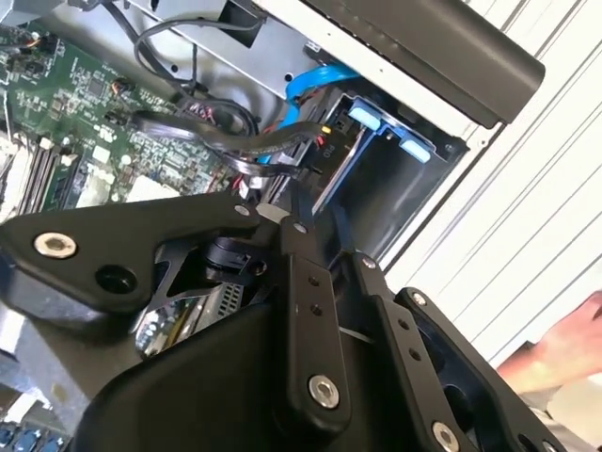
Range to the spot at pixel (530,174), in centimeters? -> 34.6 cm
Which is closer: the spot at pixel (372,349), the spot at pixel (321,369)? -> the spot at pixel (321,369)
What distance separates the spot at pixel (419,186) from the camera, in centimeters? -> 21.7 cm
What's the depth of the spot at pixel (213,332) in this frame, in centimeters? -> 7.6 cm
Checking: how far is the spot at pixel (34,64) from my camera right now, in centimeters? -> 31.4 cm
What's the depth of the spot at pixel (535,354) in this frame, in centimeters? -> 55.3 cm
need distance the spot at pixel (530,174) to the spot at pixel (419,186)
[centimeters] -> 19.6 cm
